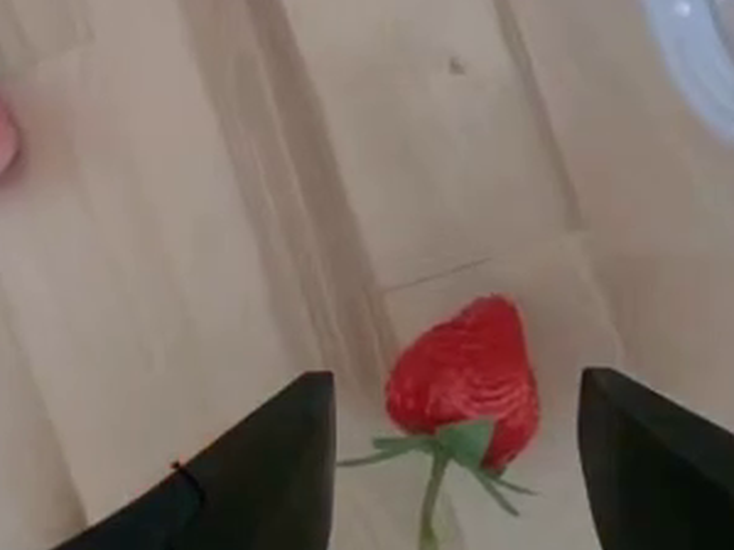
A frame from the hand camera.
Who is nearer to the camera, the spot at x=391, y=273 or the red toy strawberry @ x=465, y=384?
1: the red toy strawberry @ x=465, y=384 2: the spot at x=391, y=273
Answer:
1: the red toy strawberry @ x=465, y=384
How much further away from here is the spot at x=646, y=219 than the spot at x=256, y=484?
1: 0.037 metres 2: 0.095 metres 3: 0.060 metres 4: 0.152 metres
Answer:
2: 0.095 metres
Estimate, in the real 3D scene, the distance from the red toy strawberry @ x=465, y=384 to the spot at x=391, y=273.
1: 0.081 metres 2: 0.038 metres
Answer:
2: 0.038 metres
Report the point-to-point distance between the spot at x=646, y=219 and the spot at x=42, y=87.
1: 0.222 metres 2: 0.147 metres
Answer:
2: 0.147 metres
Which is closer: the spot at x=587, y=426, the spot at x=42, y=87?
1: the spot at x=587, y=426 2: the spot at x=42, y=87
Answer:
1: the spot at x=587, y=426
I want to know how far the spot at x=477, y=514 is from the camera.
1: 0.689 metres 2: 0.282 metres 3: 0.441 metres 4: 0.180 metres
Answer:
4: 0.180 metres
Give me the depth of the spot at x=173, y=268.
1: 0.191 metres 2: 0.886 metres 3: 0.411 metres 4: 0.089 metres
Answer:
1: 0.191 metres
